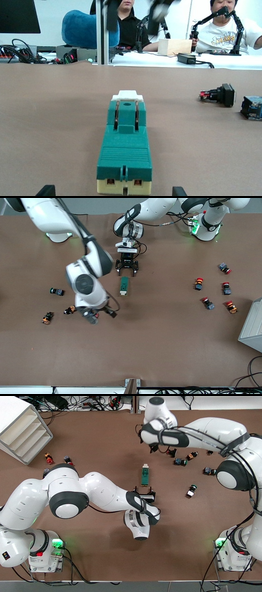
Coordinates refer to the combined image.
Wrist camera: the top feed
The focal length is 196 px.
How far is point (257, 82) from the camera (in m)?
0.563
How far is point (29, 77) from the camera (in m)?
0.526
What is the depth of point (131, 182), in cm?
15.6
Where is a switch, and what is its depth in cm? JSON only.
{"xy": [125, 151], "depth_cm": 16.7}
